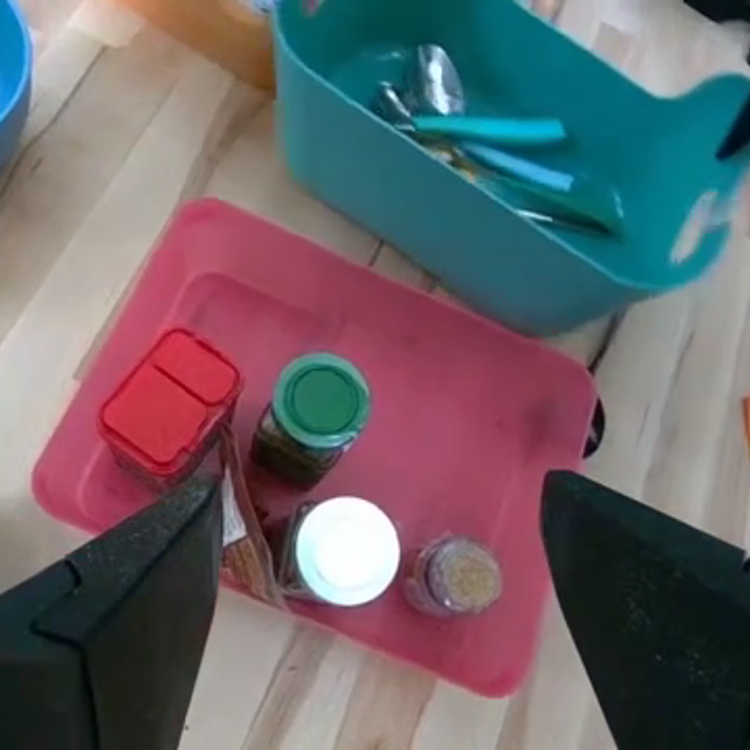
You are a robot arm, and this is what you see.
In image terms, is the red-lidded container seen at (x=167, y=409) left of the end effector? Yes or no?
Yes
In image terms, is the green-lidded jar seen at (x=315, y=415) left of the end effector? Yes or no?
Yes
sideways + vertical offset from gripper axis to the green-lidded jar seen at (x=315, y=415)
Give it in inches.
In the end effector's frame, pointing the fingers straight at the green-lidded jar seen at (x=315, y=415) calls for a shift of 0.6 inches to the left and 2.4 inches down.
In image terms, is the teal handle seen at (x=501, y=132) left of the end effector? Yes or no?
No
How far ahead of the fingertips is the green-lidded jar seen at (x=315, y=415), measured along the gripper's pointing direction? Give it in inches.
7.0 inches more.
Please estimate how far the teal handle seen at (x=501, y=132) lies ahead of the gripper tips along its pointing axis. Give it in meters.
About 0.407 meters along the axis.
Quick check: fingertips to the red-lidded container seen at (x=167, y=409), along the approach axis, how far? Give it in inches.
Roughly 7.5 inches ahead of the tips.
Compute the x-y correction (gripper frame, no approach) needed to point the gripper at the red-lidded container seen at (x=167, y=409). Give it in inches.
It's 3.3 inches to the left and 2.5 inches down.
